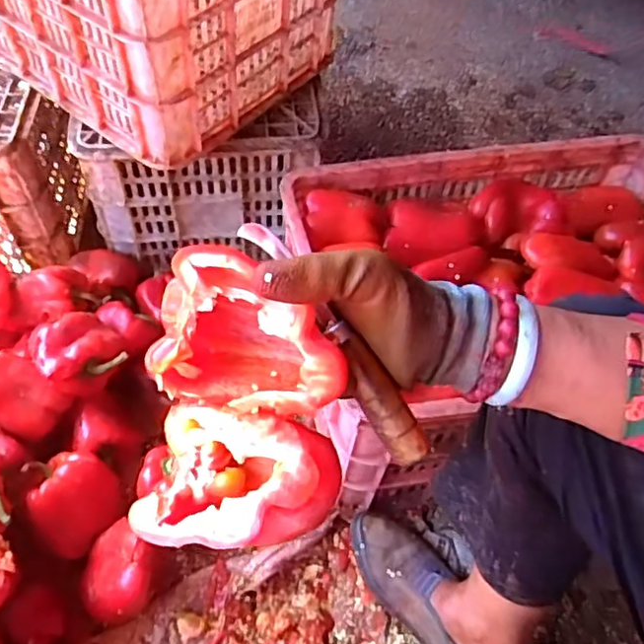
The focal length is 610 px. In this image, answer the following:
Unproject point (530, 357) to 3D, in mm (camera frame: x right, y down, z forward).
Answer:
(123, 21, 369)

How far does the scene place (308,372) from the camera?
0.35m

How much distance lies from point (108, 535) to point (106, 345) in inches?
8.83

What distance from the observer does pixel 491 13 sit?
1540 mm

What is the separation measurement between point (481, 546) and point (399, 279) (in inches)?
14.15

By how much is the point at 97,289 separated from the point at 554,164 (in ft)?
2.18

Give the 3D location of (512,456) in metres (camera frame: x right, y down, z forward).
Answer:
(0.150, 0.105, 0.497)

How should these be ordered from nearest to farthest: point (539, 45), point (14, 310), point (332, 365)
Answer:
point (332, 365)
point (14, 310)
point (539, 45)

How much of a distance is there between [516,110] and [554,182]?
536mm

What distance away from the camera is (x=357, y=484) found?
720 mm

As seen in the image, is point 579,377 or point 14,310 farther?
point 14,310

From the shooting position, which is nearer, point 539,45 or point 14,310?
point 14,310

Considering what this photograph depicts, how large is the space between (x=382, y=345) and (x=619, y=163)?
65.3 centimetres

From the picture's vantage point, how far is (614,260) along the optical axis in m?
0.79

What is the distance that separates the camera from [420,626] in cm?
69.4

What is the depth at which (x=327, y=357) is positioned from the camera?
0.35 m

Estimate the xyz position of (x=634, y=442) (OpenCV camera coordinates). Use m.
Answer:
(0.192, 0.073, 0.392)

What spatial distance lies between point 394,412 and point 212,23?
0.49 m

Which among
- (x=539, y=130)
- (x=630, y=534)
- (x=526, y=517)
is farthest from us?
(x=539, y=130)

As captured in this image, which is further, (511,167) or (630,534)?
(511,167)

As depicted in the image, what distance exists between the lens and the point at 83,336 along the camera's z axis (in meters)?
0.74

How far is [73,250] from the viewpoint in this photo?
3.120ft

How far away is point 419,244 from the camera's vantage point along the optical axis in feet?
2.48
